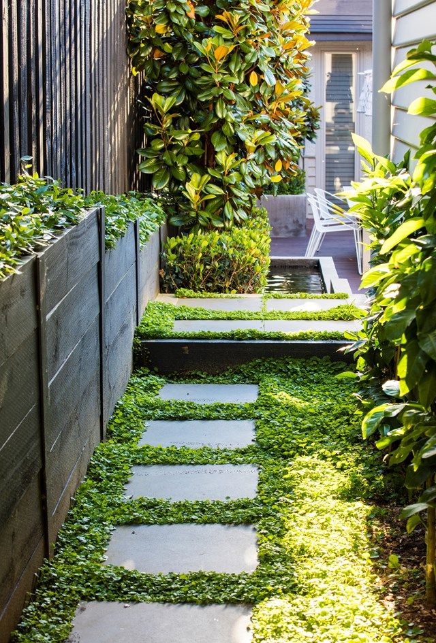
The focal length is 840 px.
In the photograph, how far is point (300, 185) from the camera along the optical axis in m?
15.8

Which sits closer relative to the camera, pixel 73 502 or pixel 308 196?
pixel 73 502

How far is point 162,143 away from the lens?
25.7 feet

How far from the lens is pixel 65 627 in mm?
2691

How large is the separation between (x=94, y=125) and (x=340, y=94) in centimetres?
1255

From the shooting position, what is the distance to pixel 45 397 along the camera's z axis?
300 cm

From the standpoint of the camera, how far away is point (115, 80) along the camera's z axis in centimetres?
686

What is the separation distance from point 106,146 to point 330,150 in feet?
39.1

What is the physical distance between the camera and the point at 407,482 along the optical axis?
274 centimetres

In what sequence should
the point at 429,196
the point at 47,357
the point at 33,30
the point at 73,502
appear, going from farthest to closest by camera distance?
the point at 33,30 → the point at 73,502 → the point at 47,357 → the point at 429,196

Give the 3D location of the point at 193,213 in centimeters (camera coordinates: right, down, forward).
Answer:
(-23, -101, 789)

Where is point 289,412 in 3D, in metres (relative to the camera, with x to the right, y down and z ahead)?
(0.41, 0.53, 4.83)

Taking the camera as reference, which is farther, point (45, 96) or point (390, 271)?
point (45, 96)

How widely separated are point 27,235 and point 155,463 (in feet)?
5.41

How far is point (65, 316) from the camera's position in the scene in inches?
136

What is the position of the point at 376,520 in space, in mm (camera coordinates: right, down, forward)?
(642, 806, 3398)

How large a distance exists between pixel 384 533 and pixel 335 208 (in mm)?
1847

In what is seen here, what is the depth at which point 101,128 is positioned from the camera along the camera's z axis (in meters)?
6.27

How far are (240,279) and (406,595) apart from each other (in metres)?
5.18

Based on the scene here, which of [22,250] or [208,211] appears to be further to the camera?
[208,211]

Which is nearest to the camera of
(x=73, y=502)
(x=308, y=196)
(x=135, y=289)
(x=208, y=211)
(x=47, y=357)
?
(x=47, y=357)

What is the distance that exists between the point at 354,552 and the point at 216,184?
18.3ft

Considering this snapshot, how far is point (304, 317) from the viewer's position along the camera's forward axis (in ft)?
20.9
